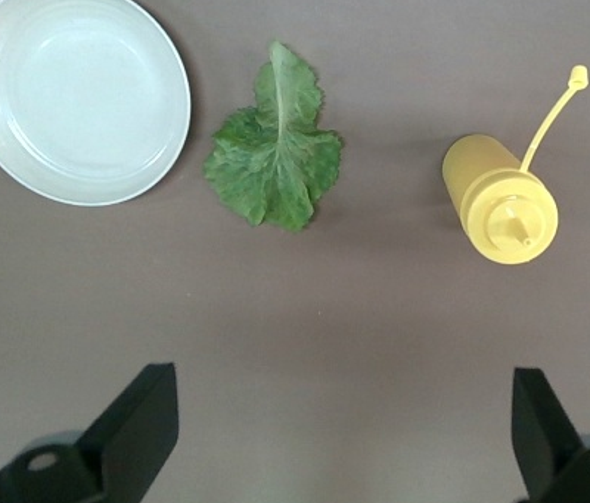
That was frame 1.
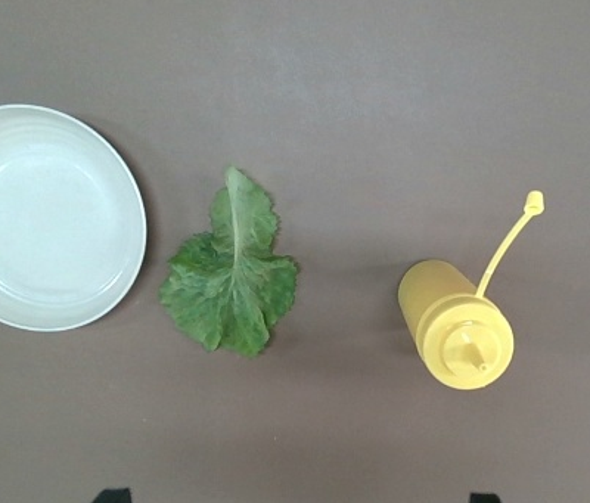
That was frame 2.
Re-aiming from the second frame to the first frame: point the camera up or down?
down
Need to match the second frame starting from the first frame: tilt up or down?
up
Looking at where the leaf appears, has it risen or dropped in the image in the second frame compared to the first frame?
dropped
